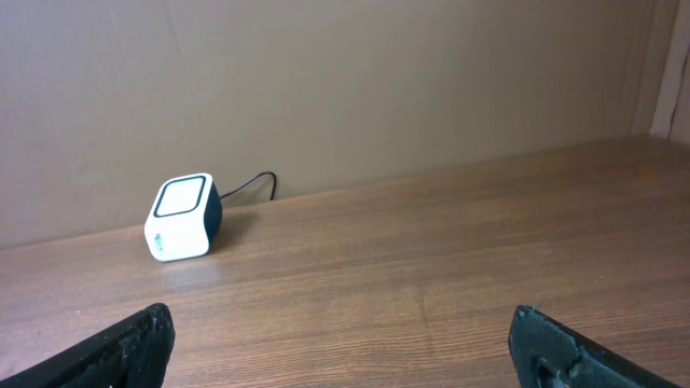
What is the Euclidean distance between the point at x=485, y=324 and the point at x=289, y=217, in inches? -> 13.6 in
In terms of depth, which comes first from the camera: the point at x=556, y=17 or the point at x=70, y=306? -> the point at x=70, y=306
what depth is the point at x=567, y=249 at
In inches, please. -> 15.0 in
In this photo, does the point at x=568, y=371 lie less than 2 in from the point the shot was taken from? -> no
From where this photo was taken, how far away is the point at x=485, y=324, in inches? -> 12.2 in
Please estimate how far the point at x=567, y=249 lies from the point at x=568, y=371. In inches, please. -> 14.6 in
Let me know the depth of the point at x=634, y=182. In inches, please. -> 18.8 in
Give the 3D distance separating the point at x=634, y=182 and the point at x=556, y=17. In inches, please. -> 10.7 in
